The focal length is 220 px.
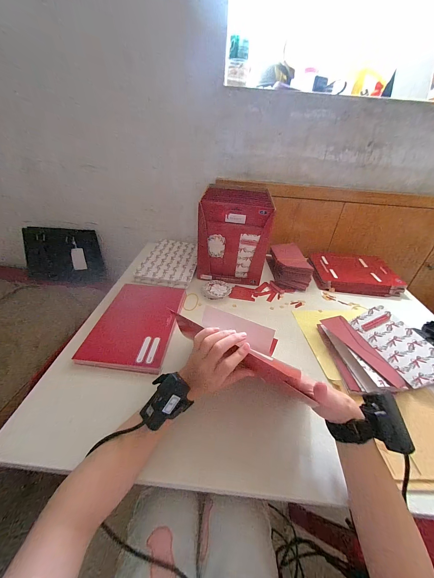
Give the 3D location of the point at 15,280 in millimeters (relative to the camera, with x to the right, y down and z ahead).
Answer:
(-849, -35, 938)

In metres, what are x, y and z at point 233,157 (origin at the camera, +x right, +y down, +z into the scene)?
(0.056, -0.446, 0.755)

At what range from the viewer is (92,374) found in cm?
42.2

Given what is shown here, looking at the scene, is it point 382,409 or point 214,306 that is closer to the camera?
point 382,409

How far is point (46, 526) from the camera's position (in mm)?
239

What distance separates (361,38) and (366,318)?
3.857ft

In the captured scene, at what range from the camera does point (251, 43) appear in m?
0.88

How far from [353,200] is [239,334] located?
2.560 ft

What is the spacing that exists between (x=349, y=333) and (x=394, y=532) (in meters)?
0.32

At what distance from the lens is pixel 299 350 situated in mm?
515

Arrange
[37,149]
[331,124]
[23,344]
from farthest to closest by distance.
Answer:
1. [37,149]
2. [331,124]
3. [23,344]

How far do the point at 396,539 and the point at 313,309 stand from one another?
451 millimetres

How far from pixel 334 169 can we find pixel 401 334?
0.58 meters

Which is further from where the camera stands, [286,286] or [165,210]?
[165,210]

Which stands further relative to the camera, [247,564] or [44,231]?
[44,231]

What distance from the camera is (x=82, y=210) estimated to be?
92.7cm

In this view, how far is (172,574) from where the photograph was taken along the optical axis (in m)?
0.30

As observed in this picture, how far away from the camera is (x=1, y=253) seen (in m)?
0.89

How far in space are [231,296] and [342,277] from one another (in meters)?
0.38

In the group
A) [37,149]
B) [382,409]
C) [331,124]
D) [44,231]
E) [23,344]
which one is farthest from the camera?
[44,231]

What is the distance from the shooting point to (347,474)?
297 millimetres

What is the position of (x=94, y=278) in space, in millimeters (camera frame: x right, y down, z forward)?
(-518, -43, 941)

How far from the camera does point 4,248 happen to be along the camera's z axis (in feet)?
2.94
